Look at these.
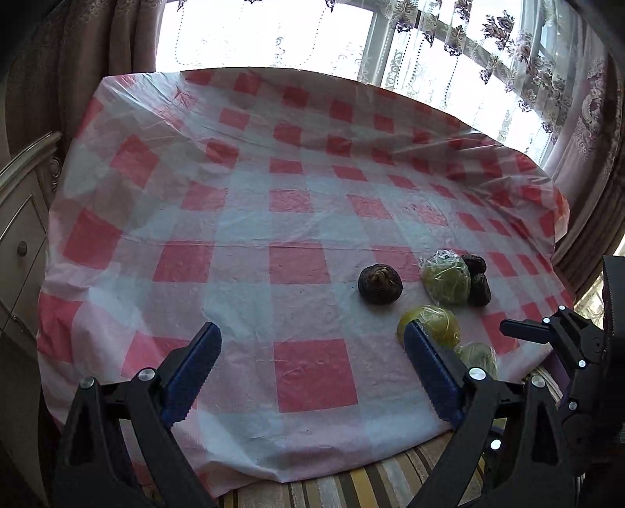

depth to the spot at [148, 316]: 6.4 inches
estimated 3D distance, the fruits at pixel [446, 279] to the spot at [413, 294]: 1.5 inches
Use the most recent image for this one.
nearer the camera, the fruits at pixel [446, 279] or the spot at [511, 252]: the fruits at pixel [446, 279]
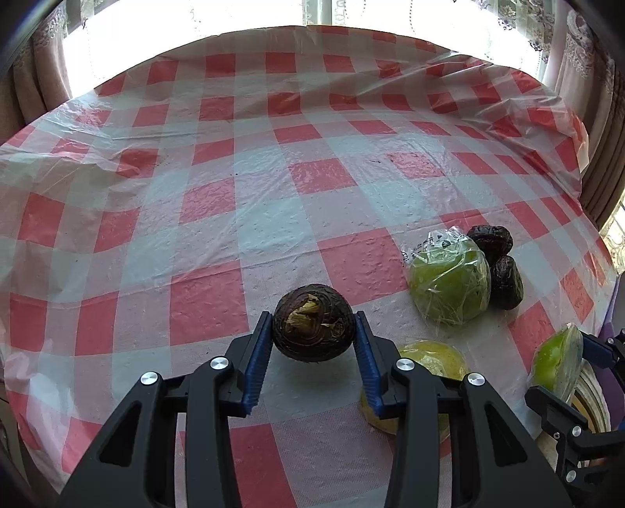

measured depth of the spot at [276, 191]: 8.4 inches
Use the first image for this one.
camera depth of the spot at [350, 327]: 7.7 inches
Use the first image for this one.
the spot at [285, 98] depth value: 17.6 inches
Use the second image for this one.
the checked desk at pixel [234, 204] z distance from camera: 8.1 inches
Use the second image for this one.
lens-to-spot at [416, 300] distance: 5.5 inches
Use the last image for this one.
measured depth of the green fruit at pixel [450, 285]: 4.8 inches
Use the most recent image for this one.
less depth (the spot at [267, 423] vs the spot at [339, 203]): the spot at [267, 423]
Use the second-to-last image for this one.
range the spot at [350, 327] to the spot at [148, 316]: 6.8 inches
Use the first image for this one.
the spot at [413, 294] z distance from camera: 9.2 inches
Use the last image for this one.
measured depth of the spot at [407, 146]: 10.7 inches
